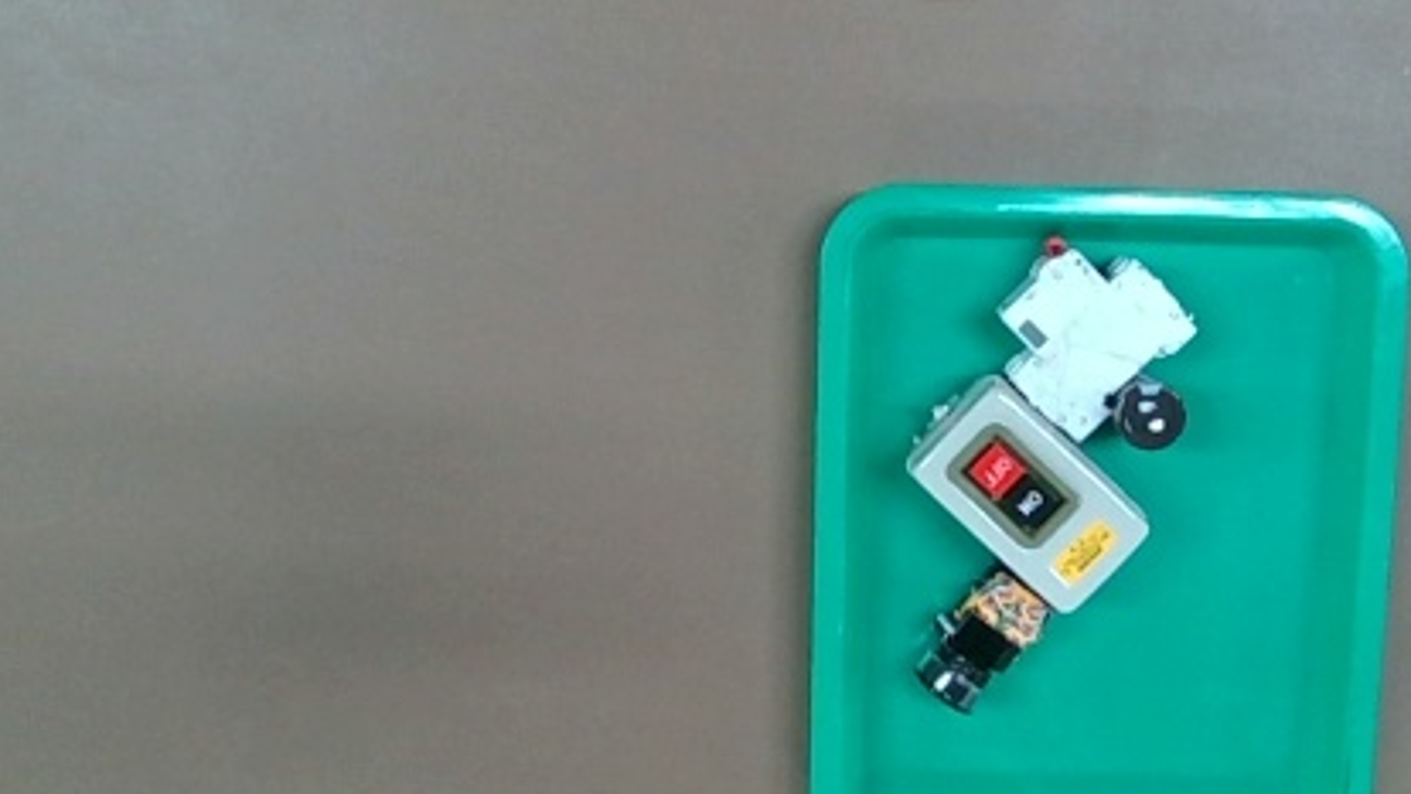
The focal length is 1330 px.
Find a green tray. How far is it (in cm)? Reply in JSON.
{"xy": [1201, 703], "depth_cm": 63.3}
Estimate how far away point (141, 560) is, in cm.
63.0
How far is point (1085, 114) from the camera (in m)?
0.601
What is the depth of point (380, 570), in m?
0.630
